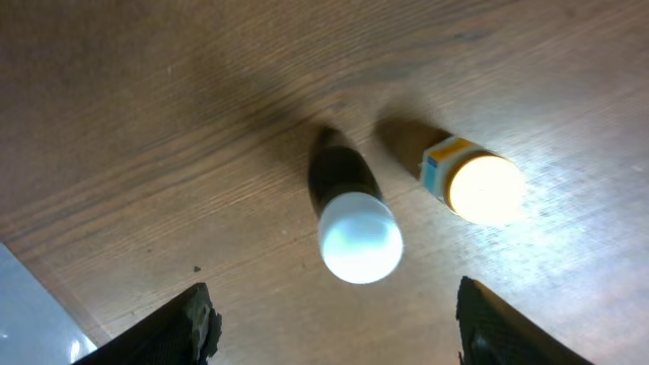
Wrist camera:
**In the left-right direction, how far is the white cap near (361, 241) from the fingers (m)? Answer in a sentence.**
The horizontal offset in the image from the tool tip to the white cap near (361, 241) is 0.014 m right.

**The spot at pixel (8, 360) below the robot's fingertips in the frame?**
Yes.

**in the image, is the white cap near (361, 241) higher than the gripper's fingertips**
Yes.

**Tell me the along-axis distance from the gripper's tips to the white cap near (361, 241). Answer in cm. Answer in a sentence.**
Looking down the gripper's axis, the fingertips are behind the white cap near (361, 241) by 2.5 cm.

